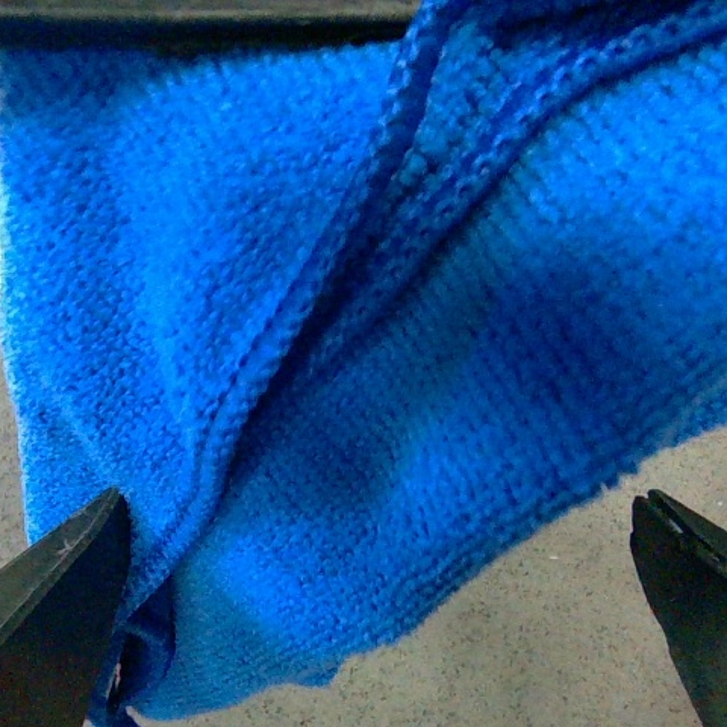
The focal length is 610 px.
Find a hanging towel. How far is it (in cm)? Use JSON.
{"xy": [367, 335], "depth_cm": 7.3}
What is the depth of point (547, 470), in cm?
6.7
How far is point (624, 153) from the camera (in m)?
0.061
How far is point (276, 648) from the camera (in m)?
0.095
